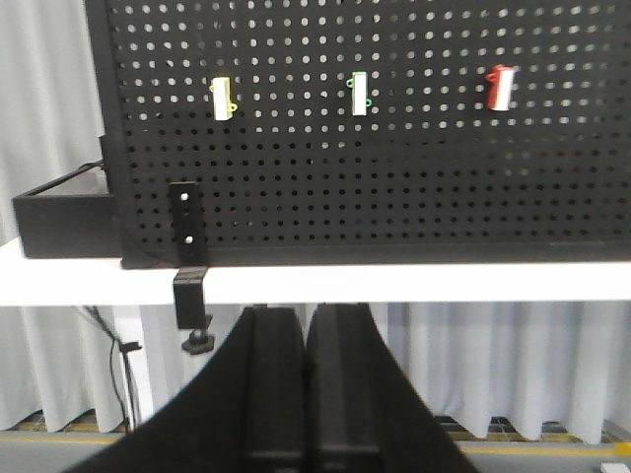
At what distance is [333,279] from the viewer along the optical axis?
500mm

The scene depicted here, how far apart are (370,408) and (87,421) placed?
1.679 meters

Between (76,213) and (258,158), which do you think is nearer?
(258,158)

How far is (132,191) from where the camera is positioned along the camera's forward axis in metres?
0.495

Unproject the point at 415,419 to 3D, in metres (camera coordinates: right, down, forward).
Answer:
(0.017, 0.031, 0.074)

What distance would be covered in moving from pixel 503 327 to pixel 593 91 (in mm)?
1002

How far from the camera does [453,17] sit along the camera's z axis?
1.437ft

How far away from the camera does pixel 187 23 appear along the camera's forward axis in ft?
1.460

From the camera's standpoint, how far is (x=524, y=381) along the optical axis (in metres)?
1.349

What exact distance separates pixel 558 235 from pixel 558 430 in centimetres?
119.1

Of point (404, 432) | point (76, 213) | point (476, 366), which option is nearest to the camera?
point (404, 432)

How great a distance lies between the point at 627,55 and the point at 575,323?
1059 millimetres

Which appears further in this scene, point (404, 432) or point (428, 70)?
point (428, 70)

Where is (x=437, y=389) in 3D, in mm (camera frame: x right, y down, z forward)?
(377, 491, 1389)

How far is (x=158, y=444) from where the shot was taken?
0.212ft

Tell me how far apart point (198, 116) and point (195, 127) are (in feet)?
0.036

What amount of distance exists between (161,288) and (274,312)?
41.7 cm

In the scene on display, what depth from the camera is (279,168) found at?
1.581ft

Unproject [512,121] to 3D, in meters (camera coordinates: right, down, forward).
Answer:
(0.197, -0.090, 0.464)

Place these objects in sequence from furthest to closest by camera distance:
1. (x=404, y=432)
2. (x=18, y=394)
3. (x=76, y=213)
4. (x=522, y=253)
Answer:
(x=18, y=394) → (x=76, y=213) → (x=522, y=253) → (x=404, y=432)

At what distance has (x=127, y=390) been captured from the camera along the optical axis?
33.02 inches

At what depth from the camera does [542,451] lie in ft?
4.450

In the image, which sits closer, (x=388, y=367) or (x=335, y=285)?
(x=388, y=367)
